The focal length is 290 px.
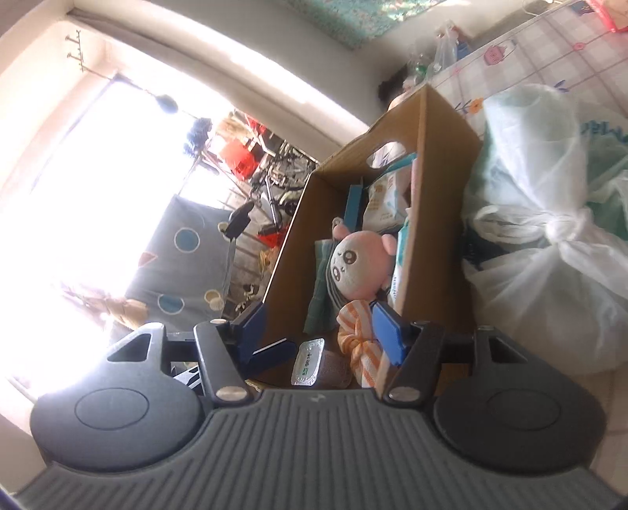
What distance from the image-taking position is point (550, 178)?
0.466 feet

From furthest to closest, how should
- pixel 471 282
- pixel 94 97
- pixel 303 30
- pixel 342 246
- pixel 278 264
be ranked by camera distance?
1. pixel 94 97
2. pixel 303 30
3. pixel 278 264
4. pixel 342 246
5. pixel 471 282

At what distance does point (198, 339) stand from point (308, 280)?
41.7 cm

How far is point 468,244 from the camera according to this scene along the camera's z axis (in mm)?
226

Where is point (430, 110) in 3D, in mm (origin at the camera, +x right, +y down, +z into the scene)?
(130, -151, 302)

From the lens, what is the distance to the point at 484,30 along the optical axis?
4.107ft

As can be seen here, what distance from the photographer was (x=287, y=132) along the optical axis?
1.751 meters

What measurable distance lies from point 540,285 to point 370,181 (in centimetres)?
40.0

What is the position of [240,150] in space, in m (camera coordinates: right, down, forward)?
(-0.634, -0.730, 2.255)

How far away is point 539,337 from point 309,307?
13.77 inches

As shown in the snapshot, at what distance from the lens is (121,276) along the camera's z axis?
217.1cm

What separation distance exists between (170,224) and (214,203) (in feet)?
1.622

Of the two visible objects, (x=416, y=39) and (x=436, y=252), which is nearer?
(x=436, y=252)

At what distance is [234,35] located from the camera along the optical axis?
1.321 meters

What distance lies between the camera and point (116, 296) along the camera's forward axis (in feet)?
5.185

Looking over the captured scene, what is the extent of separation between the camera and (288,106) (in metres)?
1.702

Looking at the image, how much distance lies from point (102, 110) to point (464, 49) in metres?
3.327

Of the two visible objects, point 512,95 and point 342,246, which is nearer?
point 512,95

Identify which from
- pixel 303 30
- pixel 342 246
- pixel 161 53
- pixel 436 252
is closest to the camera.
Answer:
pixel 436 252

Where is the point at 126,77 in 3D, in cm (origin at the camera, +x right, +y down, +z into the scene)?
(-220.4, -187.2, 243.8)

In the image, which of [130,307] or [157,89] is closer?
[130,307]

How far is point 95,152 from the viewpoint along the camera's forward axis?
7.190 ft

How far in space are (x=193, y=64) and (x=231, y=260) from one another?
1667 mm
